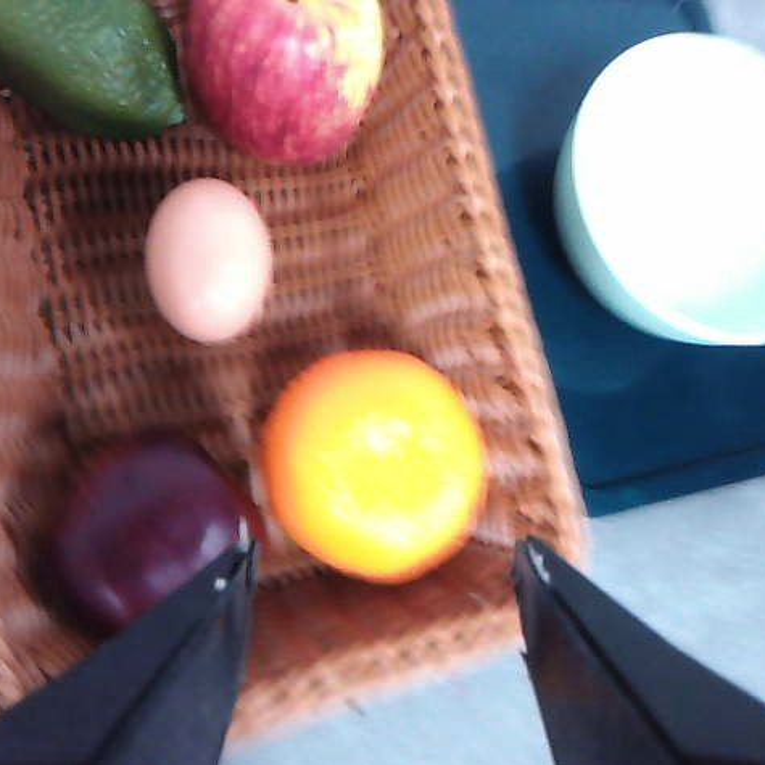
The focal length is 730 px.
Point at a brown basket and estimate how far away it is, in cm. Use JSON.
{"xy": [39, 355], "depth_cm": 25.9}
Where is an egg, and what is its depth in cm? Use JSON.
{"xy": [206, 245], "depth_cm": 25.3}
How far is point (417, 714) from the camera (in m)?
0.30
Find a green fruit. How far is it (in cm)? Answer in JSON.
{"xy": [92, 60], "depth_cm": 24.3}
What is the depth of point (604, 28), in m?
0.38
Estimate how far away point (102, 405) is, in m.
0.27
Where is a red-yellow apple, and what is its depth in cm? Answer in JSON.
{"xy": [285, 71], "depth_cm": 24.5}
